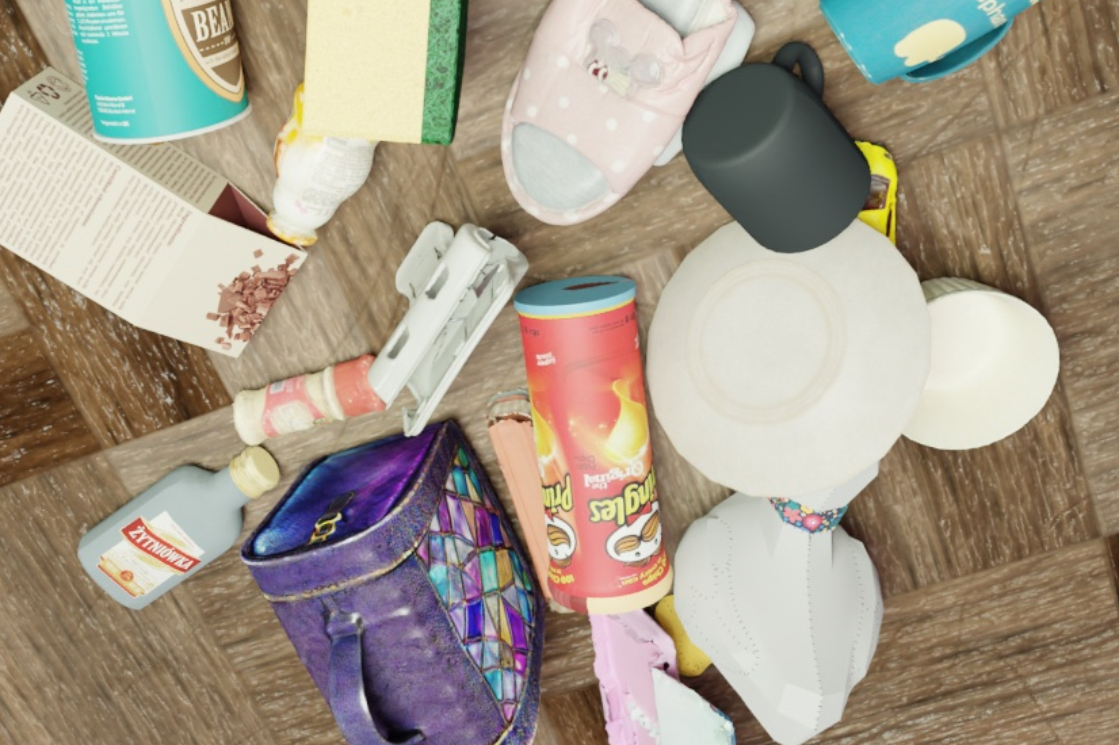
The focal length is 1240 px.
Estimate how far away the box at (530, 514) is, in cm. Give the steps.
Edges: (514, 389), (560, 611)
Physical size ~ 16.6 cm
Apparent size = sqrt((560 - 514)**2 + (611 - 389)**2) = 227 px
Depth = focal length * physical size / apparent size = 1240 * 16.6 / 227 = 90.7 cm
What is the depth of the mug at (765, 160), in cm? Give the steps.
Edges: (733, 69), (819, 247)
Physical size ~ 12.1 cm
Apparent size = sqrt((819 - 733)**2 + (247 - 69)**2) = 198 px
Depth = focal length * physical size / apparent size = 1240 * 12.1 / 198 = 75.8 cm
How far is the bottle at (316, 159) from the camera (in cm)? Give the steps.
Edges: (368, 140), (287, 242)
Physical size ~ 8.4 cm
Apparent size = sqrt((368 - 287)**2 + (242 - 140)**2) = 130 px
Depth = focal length * physical size / apparent size = 1240 * 8.4 / 130 = 80.1 cm
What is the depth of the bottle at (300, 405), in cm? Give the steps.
Edges: (233, 420), (369, 383)
Physical size ~ 10.0 cm
Apparent size = sqrt((369 - 233)**2 + (420 - 383)**2) = 141 px
Depth = focal length * physical size / apparent size = 1240 * 10.0 / 141 = 87.9 cm
